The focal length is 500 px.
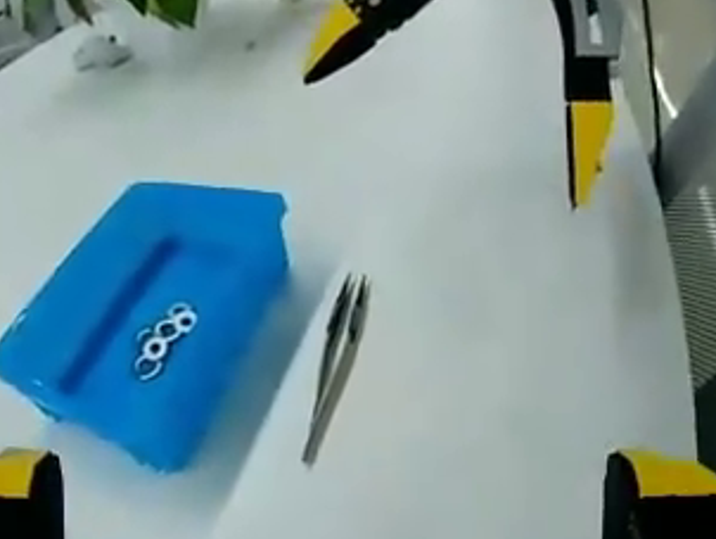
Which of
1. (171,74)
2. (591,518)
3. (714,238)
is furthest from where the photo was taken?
(171,74)

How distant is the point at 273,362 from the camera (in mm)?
271

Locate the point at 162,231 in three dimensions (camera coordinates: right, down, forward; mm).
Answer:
(-141, -26, 340)

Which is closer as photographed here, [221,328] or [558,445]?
[558,445]

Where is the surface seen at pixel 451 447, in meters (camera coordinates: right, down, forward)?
(0.045, 0.085, 0.225)

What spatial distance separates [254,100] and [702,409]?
0.497m

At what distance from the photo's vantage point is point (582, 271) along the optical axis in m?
0.292

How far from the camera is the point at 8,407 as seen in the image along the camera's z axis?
253mm

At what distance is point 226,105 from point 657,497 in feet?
1.721

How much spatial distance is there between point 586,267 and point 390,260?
128 millimetres

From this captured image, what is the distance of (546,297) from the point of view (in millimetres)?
283

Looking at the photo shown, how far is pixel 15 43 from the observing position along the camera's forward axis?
2.044 meters

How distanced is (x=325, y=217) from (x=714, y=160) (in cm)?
29.8

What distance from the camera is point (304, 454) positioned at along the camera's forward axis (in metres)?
0.230

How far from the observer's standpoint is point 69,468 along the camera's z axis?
0.225 m

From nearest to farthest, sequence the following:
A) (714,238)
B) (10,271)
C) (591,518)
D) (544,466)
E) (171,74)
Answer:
(591,518) → (544,466) → (714,238) → (10,271) → (171,74)

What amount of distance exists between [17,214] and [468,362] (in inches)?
17.01

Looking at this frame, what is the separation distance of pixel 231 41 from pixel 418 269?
1.781ft

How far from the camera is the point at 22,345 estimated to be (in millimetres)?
236

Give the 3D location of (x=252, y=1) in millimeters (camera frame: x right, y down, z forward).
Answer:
(-196, -505, 831)

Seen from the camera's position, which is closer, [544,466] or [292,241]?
[544,466]

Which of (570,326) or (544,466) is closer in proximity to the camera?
(544,466)

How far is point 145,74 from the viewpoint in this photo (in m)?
0.623
